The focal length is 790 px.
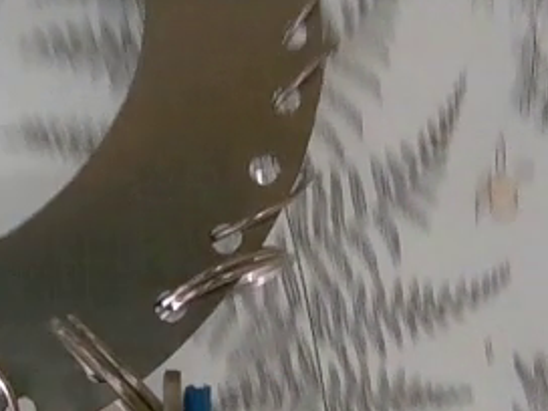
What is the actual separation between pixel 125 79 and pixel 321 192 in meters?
0.047

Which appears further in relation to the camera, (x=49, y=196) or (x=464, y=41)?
(x=464, y=41)

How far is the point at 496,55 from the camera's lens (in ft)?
0.612

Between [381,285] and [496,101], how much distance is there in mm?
51

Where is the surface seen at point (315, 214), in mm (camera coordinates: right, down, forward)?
(8, 2, 167)

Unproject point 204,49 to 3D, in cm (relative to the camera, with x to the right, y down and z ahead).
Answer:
(-1.4, -3.1, 15.7)

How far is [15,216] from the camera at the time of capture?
0.482 ft

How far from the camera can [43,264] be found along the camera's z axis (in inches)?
5.61

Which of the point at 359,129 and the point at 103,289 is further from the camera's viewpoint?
the point at 359,129

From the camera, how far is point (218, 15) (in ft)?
0.520

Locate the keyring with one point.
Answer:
[224,281]

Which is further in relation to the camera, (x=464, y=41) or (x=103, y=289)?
(x=464, y=41)

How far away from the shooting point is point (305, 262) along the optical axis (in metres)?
0.166

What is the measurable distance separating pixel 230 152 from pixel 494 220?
6.4cm

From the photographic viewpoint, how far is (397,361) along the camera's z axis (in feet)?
0.557

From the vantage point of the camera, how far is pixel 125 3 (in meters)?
0.159

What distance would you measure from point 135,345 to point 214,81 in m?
0.054

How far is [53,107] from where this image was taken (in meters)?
0.151
